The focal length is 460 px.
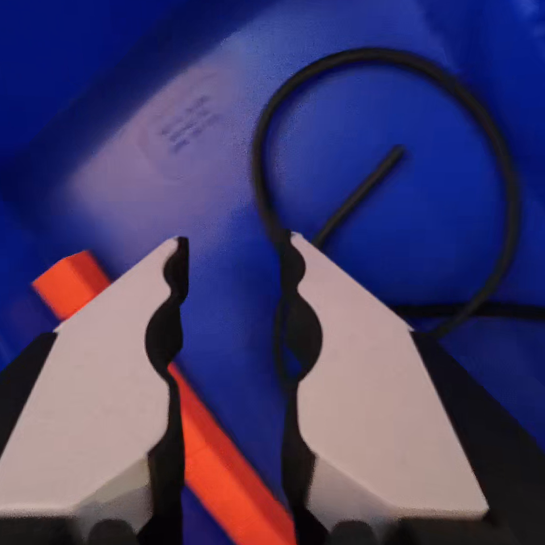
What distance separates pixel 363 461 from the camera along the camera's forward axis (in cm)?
6.9

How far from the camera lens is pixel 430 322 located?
0.635 ft

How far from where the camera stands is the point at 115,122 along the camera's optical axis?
18.8cm

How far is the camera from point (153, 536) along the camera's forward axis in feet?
0.563

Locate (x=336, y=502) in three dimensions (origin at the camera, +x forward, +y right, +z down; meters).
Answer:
(0.068, 0.009, 0.035)

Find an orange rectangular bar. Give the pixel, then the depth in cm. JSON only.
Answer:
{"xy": [221, 450], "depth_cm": 20.1}

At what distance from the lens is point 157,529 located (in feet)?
0.572

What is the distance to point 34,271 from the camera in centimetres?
19.6

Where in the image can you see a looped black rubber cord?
(508, 190)

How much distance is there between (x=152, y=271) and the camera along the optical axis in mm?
111

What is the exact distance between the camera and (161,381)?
79mm
